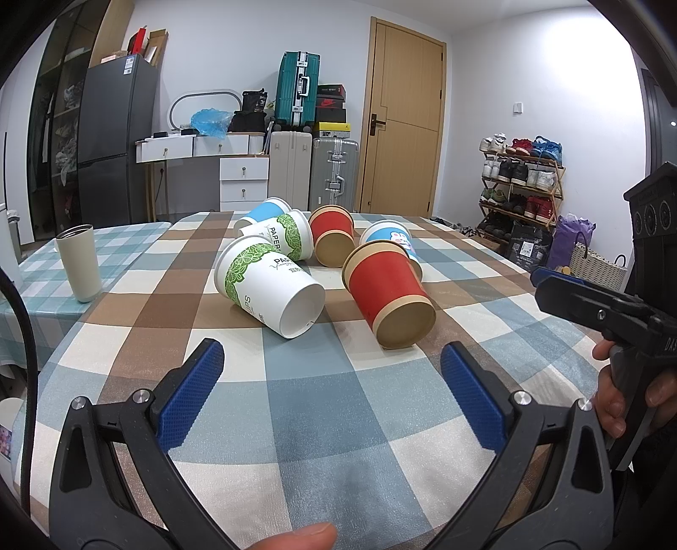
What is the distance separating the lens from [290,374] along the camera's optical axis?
0.199 meters

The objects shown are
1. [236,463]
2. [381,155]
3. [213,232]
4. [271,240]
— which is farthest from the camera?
[381,155]

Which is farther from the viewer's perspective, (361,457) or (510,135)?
(510,135)

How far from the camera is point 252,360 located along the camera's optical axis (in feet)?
0.682

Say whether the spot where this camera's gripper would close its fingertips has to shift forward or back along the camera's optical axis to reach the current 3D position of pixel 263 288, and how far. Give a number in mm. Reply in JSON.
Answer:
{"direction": "forward", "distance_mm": 91}

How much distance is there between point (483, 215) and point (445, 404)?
318.0cm

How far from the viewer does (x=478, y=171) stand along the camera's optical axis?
9.004 ft

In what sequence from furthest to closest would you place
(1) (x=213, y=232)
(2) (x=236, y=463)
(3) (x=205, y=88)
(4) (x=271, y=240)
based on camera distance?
(3) (x=205, y=88) > (1) (x=213, y=232) > (4) (x=271, y=240) > (2) (x=236, y=463)

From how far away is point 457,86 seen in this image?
9.150 feet

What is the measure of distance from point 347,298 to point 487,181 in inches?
119.60

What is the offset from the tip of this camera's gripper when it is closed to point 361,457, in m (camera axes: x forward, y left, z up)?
(0.005, -0.018, -0.085)

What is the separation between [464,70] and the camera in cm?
255.4

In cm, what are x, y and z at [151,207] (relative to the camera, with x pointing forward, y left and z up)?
(206.5, 179.7, 62.2)

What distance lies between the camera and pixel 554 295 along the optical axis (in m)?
0.160

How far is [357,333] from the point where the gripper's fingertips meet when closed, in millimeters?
135

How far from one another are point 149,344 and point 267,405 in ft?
0.460

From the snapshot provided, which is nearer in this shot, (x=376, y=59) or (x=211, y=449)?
(x=211, y=449)

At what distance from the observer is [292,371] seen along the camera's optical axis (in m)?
0.202

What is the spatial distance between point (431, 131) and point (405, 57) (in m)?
1.178

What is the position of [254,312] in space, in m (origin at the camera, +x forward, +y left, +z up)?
(0.231, 0.073, -0.038)

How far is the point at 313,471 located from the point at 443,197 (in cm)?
392.9

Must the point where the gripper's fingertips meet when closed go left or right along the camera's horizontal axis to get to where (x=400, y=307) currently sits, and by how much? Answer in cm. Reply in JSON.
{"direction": "right", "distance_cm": 5.2}

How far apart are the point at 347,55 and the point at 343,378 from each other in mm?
3492

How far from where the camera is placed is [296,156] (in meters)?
1.961

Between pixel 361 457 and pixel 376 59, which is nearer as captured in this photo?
pixel 361 457

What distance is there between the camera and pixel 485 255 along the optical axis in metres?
0.548

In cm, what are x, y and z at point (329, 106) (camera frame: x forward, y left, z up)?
(211.9, 4.0, 155.0)
